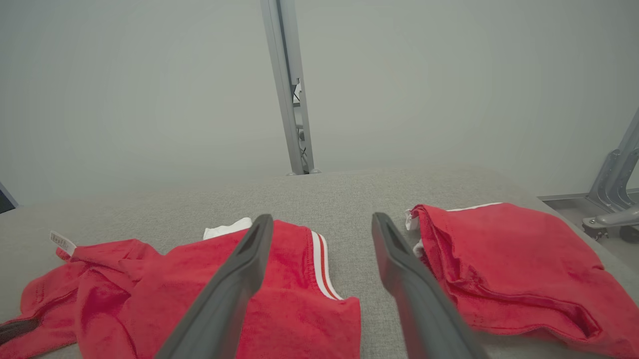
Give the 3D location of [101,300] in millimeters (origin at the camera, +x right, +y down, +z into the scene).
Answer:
(-184, 86, 204)

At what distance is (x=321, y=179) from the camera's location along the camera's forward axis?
0.436 m

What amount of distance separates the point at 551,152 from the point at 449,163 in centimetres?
53.6

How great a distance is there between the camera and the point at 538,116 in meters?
0.669

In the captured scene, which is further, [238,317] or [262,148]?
[262,148]

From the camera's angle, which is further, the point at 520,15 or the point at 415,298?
the point at 520,15

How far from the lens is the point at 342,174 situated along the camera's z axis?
453mm

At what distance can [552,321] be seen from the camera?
15.3cm

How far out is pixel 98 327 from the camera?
18.2cm

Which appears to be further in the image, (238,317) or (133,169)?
(133,169)

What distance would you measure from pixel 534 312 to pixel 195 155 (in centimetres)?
79.2

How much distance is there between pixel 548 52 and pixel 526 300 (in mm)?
745

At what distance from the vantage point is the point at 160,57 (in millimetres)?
596

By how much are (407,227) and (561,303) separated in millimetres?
135

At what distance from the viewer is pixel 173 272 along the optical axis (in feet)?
0.604

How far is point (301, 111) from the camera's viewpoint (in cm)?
67.8

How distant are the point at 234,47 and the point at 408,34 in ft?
1.361

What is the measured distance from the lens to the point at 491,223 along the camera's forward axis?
220 millimetres

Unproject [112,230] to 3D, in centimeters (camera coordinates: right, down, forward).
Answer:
(-29.2, 4.4, 34.5)

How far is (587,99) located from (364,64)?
24.85 inches

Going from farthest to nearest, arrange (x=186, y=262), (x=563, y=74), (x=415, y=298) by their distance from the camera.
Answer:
(x=563, y=74), (x=186, y=262), (x=415, y=298)

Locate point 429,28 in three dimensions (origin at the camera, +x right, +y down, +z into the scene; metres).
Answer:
(0.261, -0.401, 0.569)

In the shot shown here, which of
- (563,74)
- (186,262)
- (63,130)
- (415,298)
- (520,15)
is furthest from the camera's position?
(63,130)
